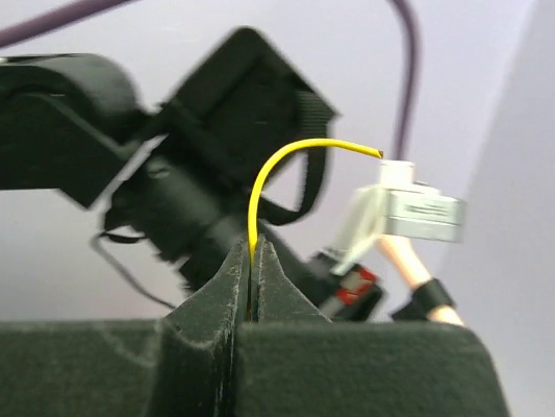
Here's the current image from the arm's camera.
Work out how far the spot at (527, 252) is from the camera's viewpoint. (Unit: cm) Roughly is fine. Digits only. 65
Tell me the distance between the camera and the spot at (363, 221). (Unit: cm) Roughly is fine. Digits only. 21
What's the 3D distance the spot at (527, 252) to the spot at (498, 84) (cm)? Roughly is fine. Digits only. 28
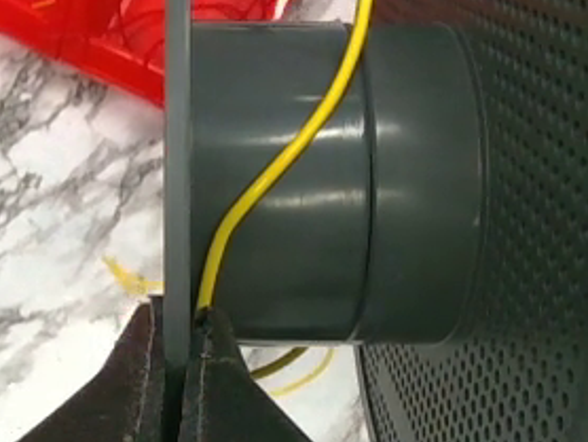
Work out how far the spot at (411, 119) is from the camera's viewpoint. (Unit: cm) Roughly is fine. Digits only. 17
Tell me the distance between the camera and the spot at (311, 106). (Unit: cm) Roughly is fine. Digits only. 17
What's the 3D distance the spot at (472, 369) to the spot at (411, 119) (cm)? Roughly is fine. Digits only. 5
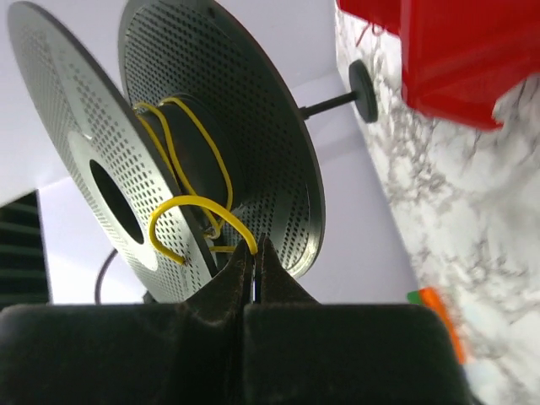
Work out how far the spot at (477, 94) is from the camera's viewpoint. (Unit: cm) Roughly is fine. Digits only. 16
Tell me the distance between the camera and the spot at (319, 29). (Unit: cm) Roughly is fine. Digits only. 68
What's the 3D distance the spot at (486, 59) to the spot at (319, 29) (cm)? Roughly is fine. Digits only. 62
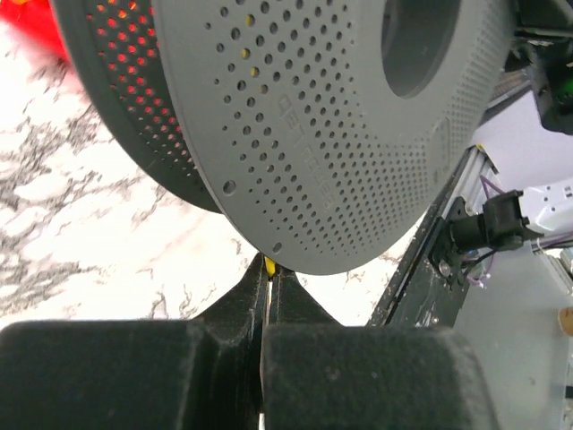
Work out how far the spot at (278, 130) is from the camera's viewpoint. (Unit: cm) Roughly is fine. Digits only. 9
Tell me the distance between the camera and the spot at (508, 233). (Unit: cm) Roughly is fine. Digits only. 55
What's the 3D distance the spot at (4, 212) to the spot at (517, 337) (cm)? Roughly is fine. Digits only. 86
